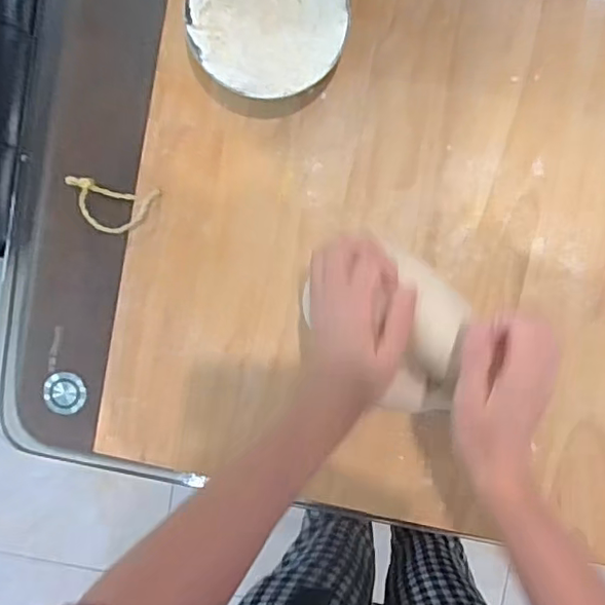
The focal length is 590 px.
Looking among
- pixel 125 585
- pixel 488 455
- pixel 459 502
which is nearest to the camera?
pixel 125 585

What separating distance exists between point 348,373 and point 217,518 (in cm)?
13.1

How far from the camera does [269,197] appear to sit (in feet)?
1.91

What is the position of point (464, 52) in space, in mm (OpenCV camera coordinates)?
(152, -227, 559)

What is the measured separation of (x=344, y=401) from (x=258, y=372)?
16.9cm

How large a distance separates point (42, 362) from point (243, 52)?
0.36 m

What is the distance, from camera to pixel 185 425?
584mm

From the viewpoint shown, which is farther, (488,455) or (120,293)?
(120,293)

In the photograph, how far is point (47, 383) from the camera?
630 millimetres

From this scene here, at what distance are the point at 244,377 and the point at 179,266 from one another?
0.12 metres

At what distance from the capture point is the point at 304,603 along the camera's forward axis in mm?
619

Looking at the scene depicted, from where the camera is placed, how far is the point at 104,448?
0.60 meters

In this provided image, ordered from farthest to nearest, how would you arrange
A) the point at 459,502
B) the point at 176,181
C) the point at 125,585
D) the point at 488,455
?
the point at 176,181 → the point at 459,502 → the point at 488,455 → the point at 125,585

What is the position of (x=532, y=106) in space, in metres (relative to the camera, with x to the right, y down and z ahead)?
(0.214, -0.179, 0.545)

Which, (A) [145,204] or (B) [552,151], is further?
(A) [145,204]

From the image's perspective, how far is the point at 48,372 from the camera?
24.98 inches

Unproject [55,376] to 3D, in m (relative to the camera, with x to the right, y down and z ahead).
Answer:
(-0.242, 0.078, 0.631)

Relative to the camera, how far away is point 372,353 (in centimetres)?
42.2

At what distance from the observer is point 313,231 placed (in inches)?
22.59

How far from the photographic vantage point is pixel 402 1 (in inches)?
22.47

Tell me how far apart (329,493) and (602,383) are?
0.932 feet

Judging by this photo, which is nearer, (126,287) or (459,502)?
(459,502)

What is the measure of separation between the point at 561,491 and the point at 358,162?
36.7 cm
